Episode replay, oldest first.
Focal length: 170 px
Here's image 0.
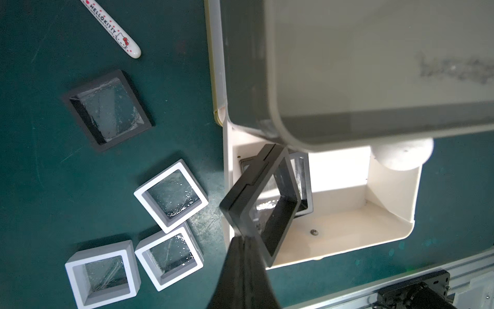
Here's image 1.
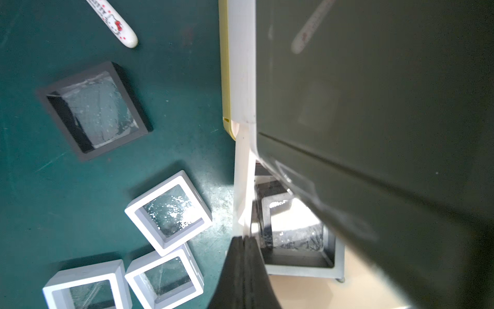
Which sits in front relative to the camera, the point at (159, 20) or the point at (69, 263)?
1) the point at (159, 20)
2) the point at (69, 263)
1

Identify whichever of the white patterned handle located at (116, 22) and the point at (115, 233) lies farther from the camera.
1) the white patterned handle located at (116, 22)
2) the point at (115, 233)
2

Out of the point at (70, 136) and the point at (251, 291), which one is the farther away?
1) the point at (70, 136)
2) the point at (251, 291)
1

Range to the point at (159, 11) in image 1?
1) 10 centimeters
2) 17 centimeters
2

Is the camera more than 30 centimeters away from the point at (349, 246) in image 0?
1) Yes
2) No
2

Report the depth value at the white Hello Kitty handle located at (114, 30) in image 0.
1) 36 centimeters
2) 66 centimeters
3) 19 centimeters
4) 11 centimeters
3

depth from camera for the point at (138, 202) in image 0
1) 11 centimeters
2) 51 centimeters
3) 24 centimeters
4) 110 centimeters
3

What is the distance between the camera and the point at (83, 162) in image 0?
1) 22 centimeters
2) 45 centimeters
1

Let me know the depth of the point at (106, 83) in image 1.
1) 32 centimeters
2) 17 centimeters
2

